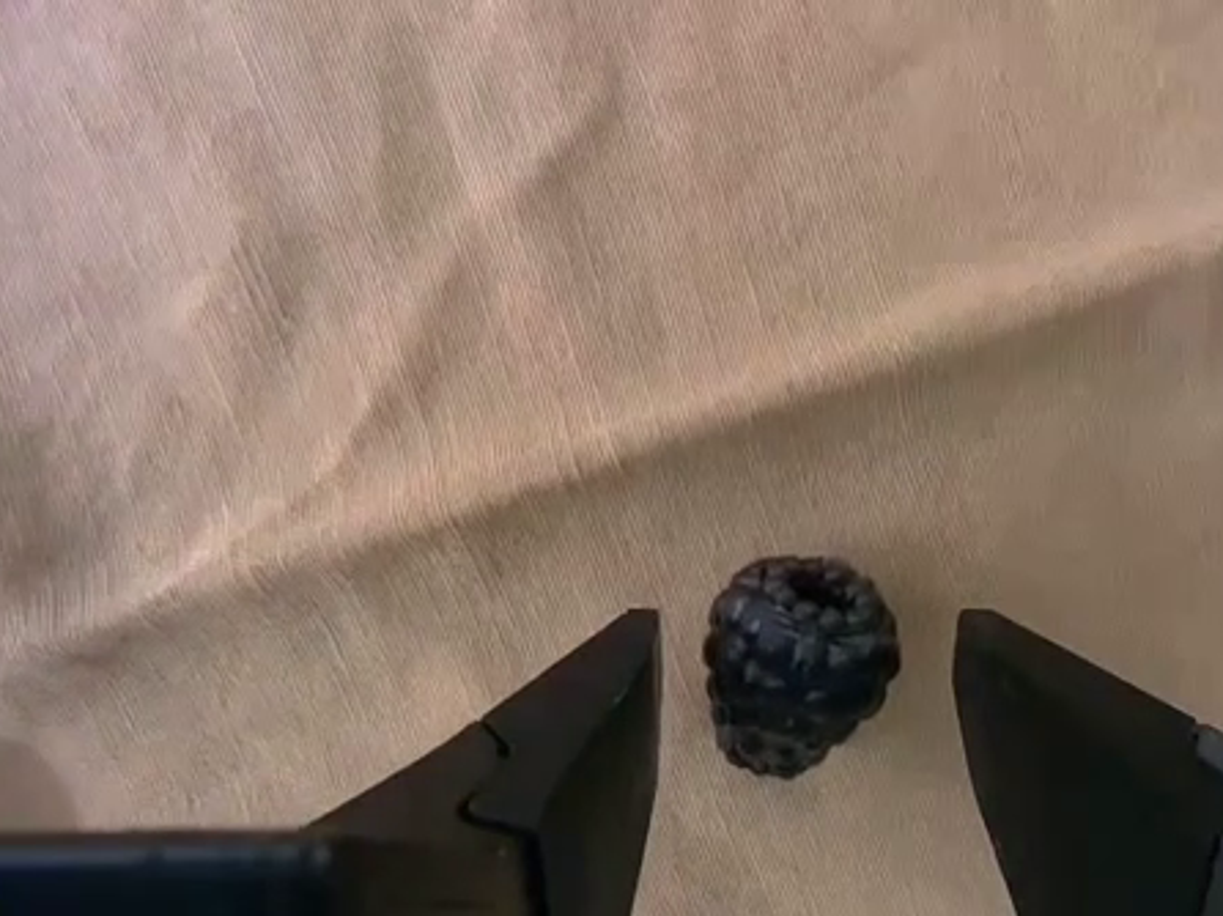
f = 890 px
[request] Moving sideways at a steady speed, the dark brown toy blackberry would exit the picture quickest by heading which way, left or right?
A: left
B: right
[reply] B: right
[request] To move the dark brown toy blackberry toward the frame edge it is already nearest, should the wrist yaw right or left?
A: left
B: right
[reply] A: left
